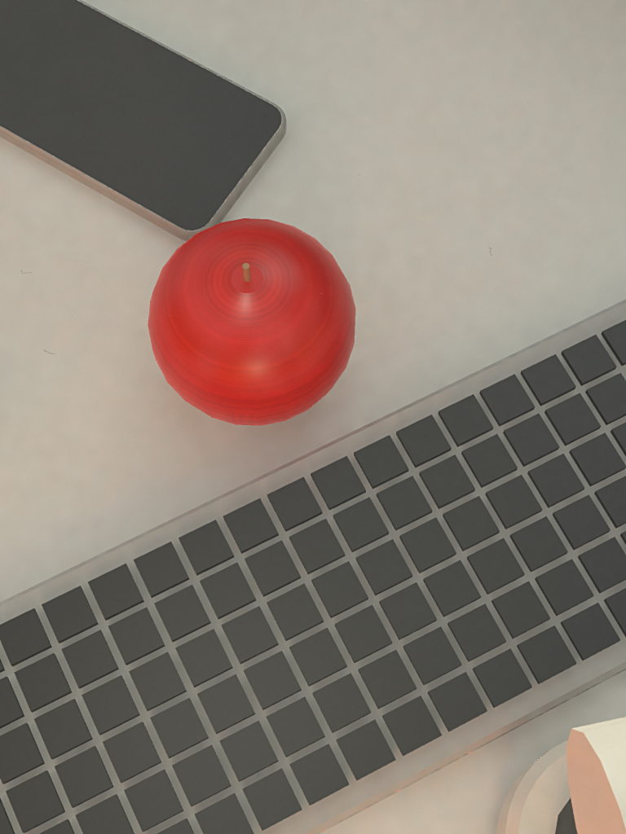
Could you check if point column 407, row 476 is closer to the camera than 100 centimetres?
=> Yes
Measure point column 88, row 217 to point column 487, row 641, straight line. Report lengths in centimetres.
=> Approx. 25.1 centimetres
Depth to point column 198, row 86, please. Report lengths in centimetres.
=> Approx. 58.9 centimetres
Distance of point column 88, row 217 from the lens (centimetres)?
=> Approx. 57.5 centimetres
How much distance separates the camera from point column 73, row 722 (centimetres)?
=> Approx. 48.2 centimetres
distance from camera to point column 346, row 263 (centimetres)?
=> Approx. 56.6 centimetres
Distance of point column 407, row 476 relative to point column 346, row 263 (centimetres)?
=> Approx. 10.4 centimetres
